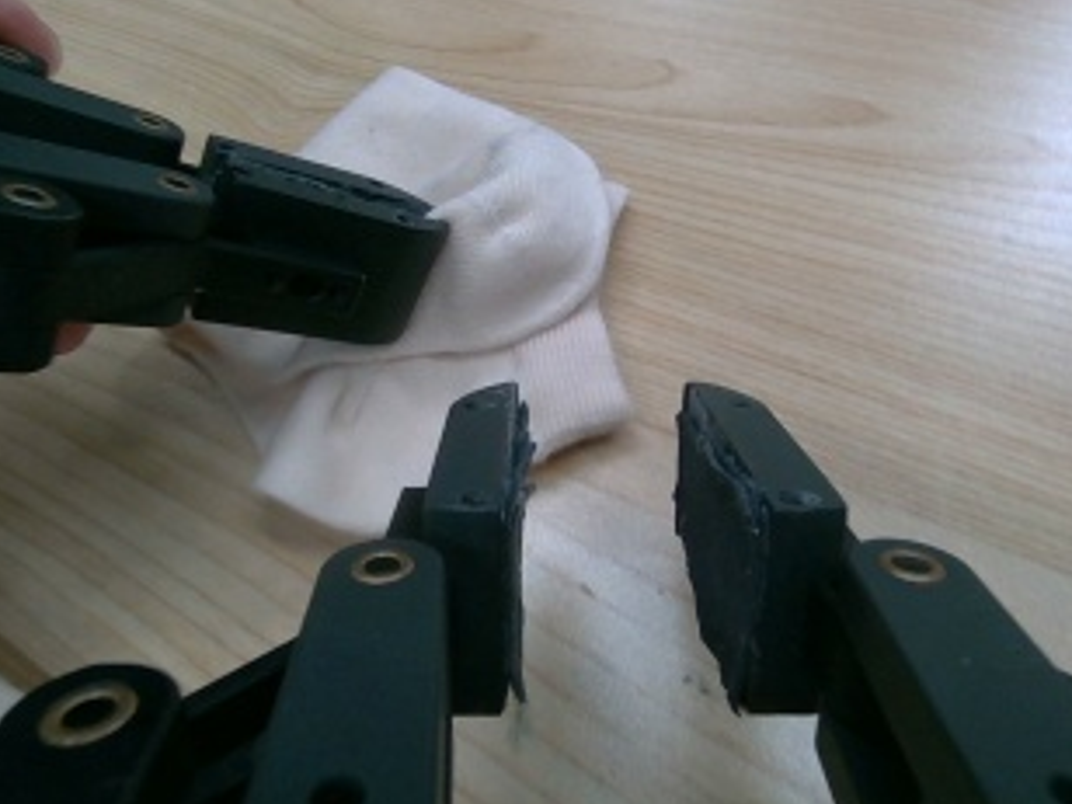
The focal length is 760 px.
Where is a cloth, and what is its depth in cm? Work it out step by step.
Location: (339, 405)
Edge pixels: (301, 511), (566, 140)
Size in pixels = sqrt((566 - 301)**2 + (511 - 140)**2) = 456 px
True size ~ 9.1 cm
Depth = focal length * true size / size in pixels = 760 * 9.1 / 456 = 15.2 cm
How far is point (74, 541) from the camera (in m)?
0.141
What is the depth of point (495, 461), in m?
0.079
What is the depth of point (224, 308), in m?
0.122
